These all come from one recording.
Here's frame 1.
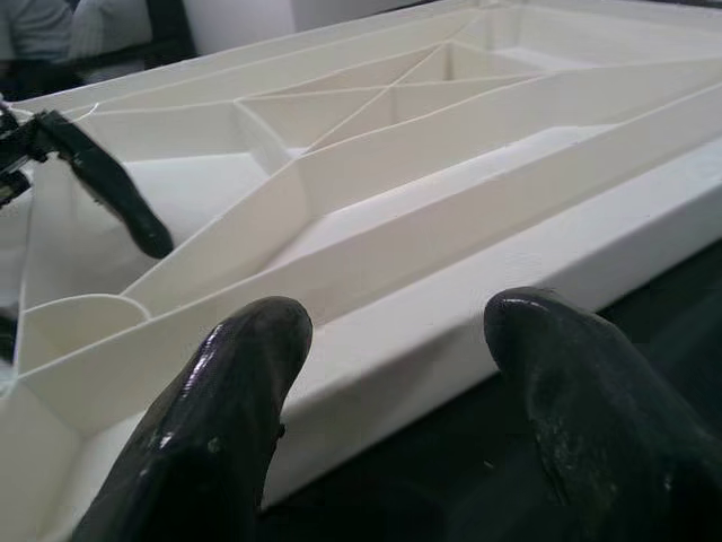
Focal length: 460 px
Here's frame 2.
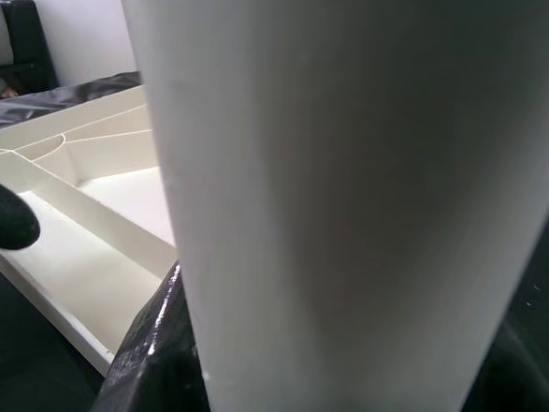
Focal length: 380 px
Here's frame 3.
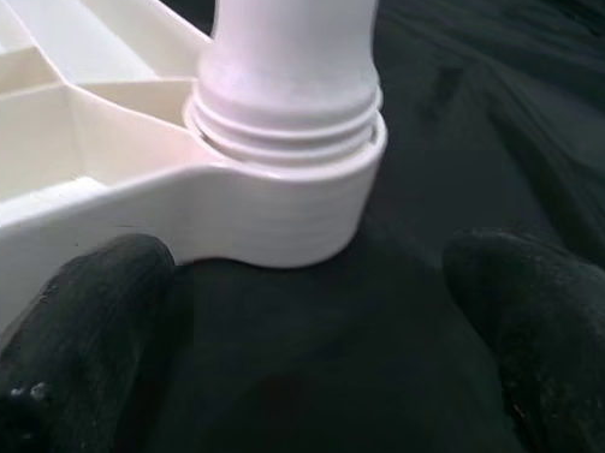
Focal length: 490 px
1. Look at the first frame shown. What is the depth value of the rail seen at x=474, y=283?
142 millimetres
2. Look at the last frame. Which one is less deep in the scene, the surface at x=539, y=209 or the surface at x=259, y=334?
the surface at x=259, y=334
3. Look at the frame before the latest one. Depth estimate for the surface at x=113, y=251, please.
240 millimetres
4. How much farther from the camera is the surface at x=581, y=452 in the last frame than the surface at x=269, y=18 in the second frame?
27 millimetres
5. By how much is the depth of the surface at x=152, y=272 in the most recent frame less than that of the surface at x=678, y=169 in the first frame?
98 millimetres
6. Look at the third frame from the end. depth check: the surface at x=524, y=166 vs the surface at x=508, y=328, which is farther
the surface at x=524, y=166
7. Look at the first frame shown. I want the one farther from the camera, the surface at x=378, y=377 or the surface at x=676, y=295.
the surface at x=676, y=295
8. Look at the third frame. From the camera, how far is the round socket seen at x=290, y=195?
117 millimetres
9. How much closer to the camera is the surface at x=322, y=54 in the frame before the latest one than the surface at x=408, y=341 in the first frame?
90 millimetres
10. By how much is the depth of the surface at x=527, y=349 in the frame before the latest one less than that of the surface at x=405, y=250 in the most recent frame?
90 millimetres
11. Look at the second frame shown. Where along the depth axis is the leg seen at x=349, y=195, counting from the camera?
45 millimetres
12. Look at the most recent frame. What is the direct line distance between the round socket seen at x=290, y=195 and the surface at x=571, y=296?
64 millimetres
